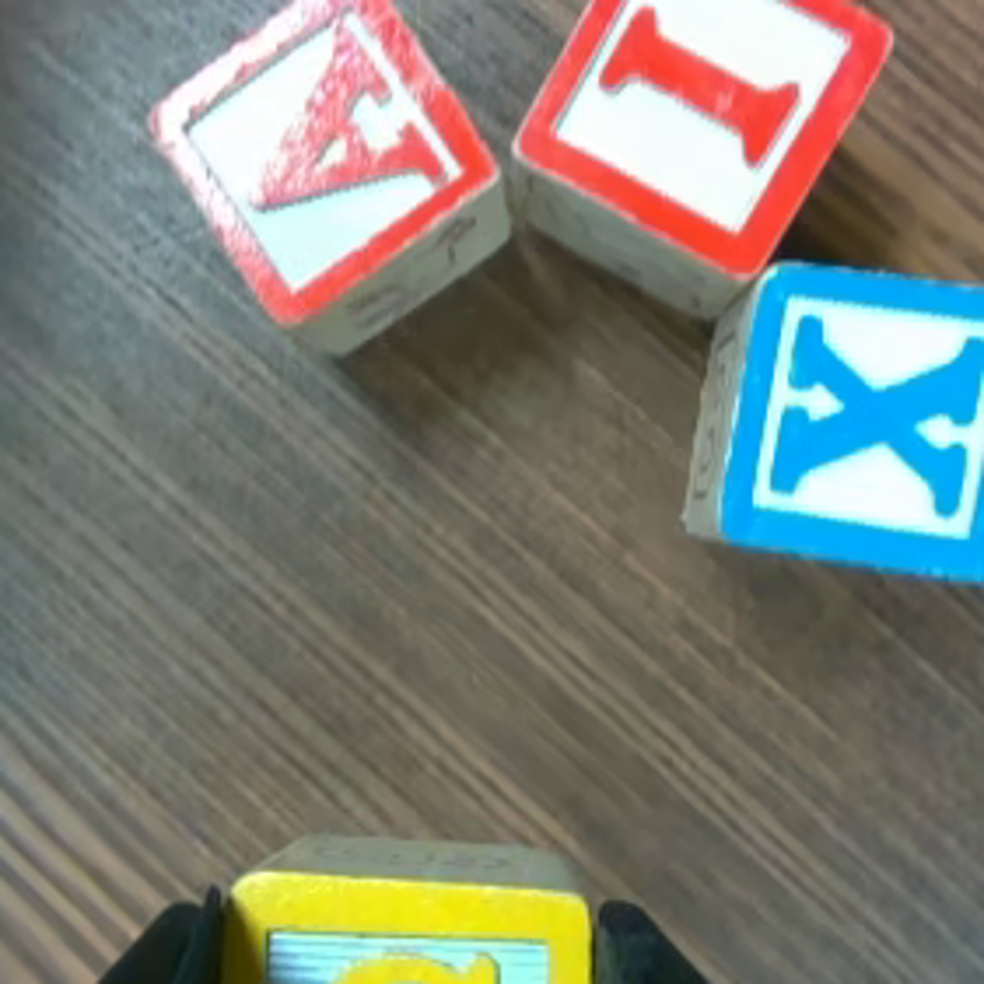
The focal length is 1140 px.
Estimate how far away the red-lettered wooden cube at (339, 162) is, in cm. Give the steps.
Real size ≈ 2.9 cm
Opposite edges: (224, 240), (448, 90)
Size in the image = √((448 − 224)² + (240 − 90)²) = 270 px
Depth = focal length × real size ÷ size in the image = 1140 × 2.9 ÷ 270 = 12.2 cm
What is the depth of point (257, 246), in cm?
12.5
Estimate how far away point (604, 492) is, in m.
0.151
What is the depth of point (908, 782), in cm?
14.8
